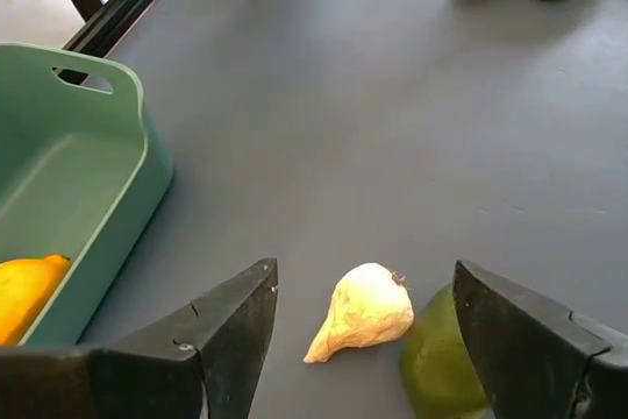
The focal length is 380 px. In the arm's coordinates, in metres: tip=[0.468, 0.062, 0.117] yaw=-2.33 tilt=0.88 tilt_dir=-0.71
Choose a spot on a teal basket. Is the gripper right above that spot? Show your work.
Teal basket: pixel (114, 221)
Spot straight below the gripper: (360, 348)
Gap right in the picture ≈ -0.140 m
Gap up in the picture ≈ 0.068 m
Picture right, in the arm's axes = (cos(yaw), sin(yaw)) = (cos(-2.33), sin(-2.33)) = (-0.688, -0.725)
Picture up, in the arm's axes = (-sin(yaw), cos(yaw)) = (0.725, -0.688)
Move = gap right · picture right + gap up · picture up = -0.140 · (-0.688, -0.725) + 0.068 · (0.725, -0.688) = (0.146, 0.055) m
New position = tip + move = (0.468, 0.062) + (0.146, 0.055) = (0.614, 0.117) m
Distance to move = √(0.146² + 0.055²) = 0.156 m
Lined up (within 0.02 m)? 0.156 ≥ 0.02, so no
